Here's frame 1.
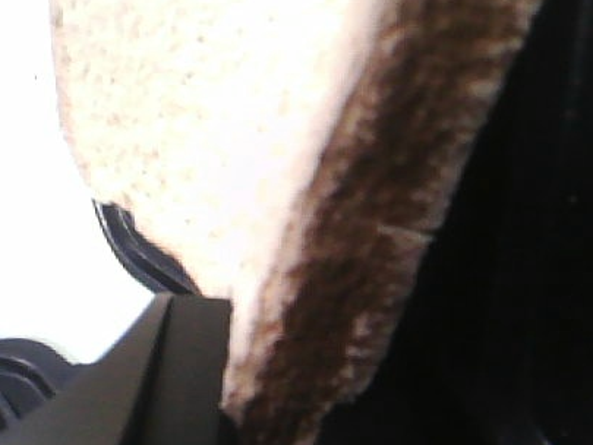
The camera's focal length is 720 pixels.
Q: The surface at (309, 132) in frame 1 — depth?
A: Roughly 89 mm from the viewpoint.
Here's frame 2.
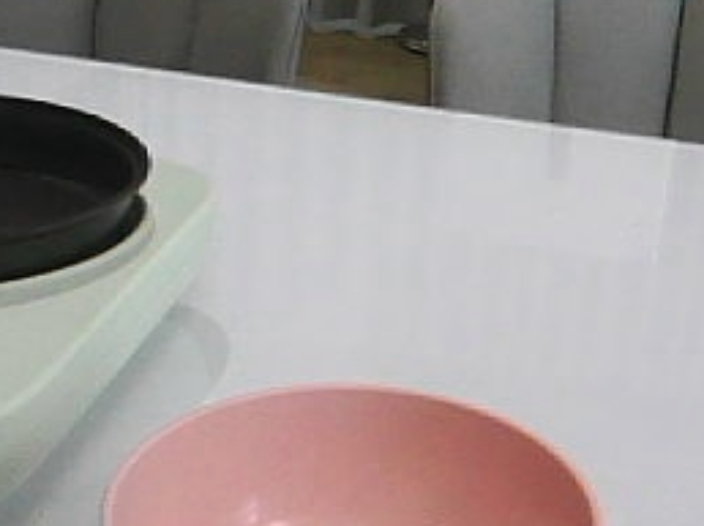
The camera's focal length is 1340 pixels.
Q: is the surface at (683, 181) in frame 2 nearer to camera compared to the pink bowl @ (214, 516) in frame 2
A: no
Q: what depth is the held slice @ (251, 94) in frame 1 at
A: Estimated at 124 mm.
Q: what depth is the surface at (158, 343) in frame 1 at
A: Depth: 99 mm.
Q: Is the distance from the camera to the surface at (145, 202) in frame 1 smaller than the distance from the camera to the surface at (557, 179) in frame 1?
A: no
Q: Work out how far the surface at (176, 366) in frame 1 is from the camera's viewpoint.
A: I'd say 96 mm.
